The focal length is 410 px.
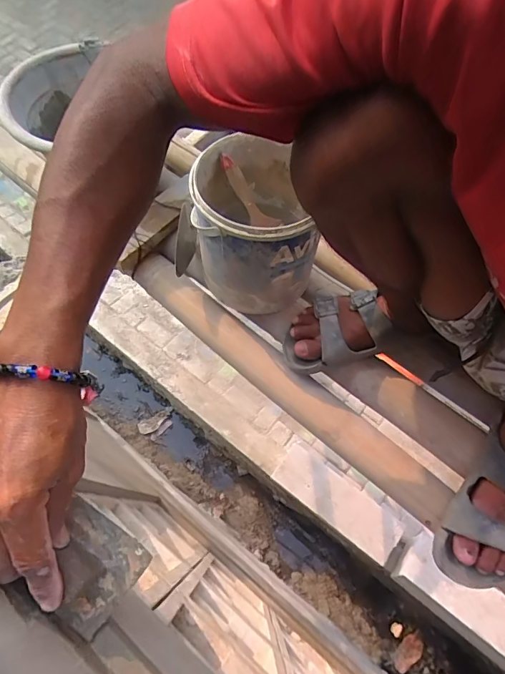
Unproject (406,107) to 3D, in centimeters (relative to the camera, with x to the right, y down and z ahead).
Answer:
(8.4, -12.5, 22.5)

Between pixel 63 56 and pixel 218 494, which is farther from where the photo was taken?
pixel 218 494

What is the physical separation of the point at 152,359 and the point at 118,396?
37.0cm

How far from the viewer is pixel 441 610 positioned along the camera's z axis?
154.9cm

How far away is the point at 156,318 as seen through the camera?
7.190 ft

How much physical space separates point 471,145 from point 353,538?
171.8 centimetres

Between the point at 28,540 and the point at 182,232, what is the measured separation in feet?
1.526

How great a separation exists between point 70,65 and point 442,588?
6.385 feet

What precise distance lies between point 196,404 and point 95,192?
182.2 cm

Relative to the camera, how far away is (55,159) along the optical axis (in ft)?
0.893

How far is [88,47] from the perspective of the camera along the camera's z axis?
0.650m

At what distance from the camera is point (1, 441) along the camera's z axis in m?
0.238

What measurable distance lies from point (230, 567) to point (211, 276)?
0.813 m

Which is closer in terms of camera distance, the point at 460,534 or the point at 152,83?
the point at 152,83

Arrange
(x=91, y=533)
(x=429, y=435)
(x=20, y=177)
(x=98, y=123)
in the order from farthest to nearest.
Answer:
(x=20, y=177) → (x=429, y=435) → (x=91, y=533) → (x=98, y=123)

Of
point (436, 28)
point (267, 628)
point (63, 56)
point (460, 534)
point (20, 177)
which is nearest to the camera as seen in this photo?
point (436, 28)

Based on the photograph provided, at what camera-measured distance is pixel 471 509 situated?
0.500 meters

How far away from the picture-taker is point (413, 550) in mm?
1636

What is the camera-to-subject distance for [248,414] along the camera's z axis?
1999 mm

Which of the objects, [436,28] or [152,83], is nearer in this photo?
[436,28]

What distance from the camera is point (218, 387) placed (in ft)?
6.686

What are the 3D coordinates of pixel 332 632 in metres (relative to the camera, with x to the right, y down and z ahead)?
(0.283, 1.047, 1.460)

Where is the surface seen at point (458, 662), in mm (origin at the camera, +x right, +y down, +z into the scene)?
(916, 1447, 1826)
